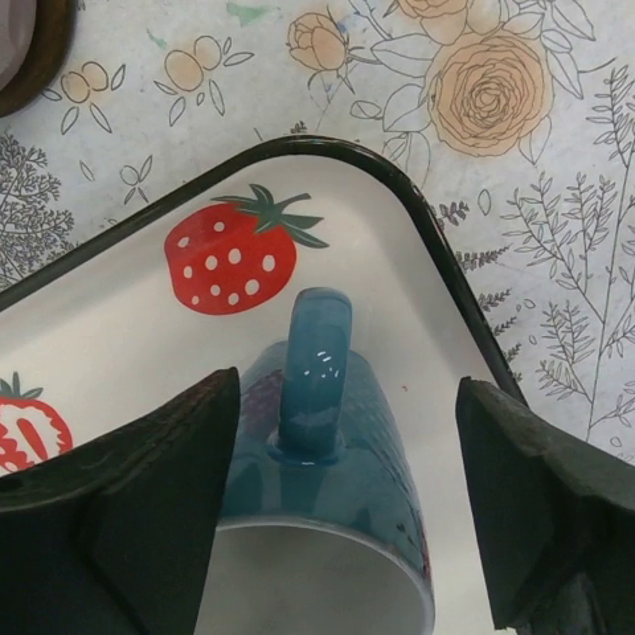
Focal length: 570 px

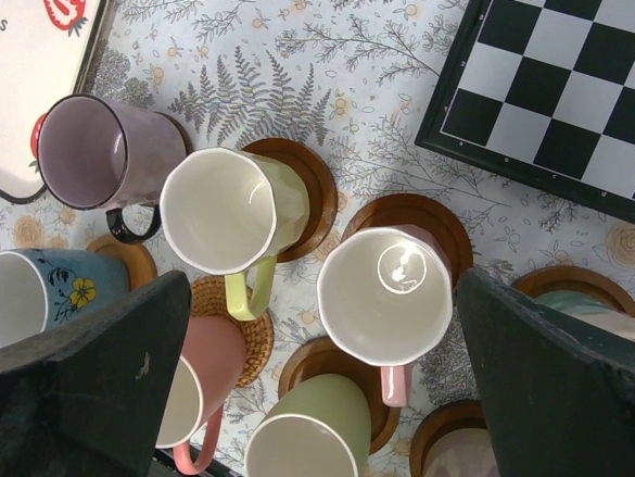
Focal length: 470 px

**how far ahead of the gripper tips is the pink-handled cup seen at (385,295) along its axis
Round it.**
The approach-axis offset between the TCP and the pink-handled cup seen at (385,295) is 10 cm.

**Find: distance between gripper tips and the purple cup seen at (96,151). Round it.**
The separation between the fingertips and the purple cup seen at (96,151) measures 36 cm.

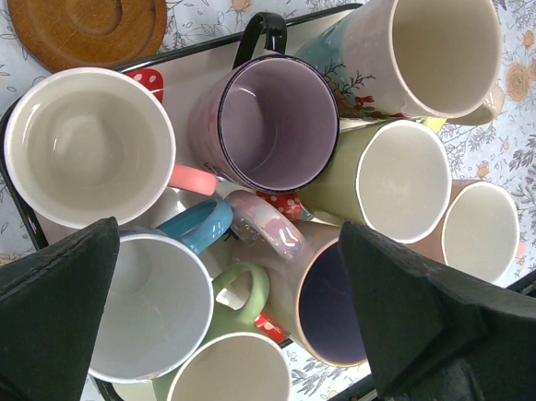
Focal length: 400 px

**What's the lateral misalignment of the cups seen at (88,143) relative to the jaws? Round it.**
The arm's lateral step to align the jaws with the cups seen at (88,143) is 11 cm left.

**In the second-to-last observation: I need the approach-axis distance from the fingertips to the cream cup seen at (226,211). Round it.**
The approach-axis offset between the TCP and the cream cup seen at (226,211) is 16 cm.

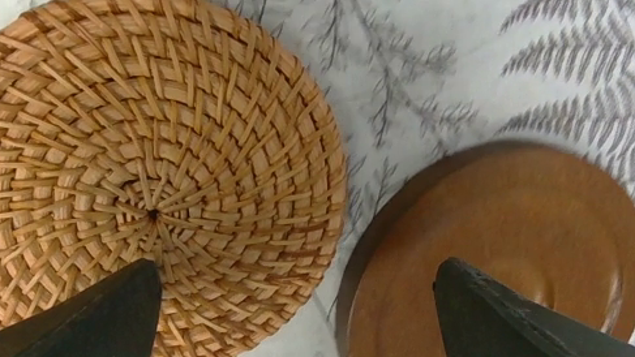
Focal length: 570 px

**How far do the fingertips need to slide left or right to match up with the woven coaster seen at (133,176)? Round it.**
Compared with the fingertips, the woven coaster seen at (133,176) sits off to the side by 4 cm left.

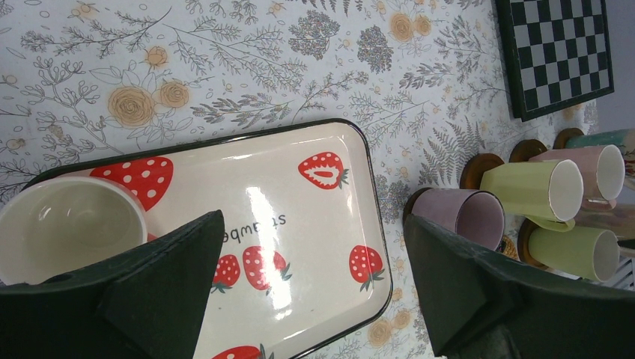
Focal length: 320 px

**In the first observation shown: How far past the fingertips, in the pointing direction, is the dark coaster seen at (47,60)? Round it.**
The remaining forward travel before the fingers are even with the dark coaster seen at (47,60) is 9 cm.

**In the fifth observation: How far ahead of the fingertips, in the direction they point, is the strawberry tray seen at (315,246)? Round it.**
Measured along the approach axis, the fingertips are short of the strawberry tray seen at (315,246) by 11 cm.

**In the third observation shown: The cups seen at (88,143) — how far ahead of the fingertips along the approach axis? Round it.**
Projected onto the approach axis, the distance from the fingertips to the cups seen at (88,143) comes to 13 cm.

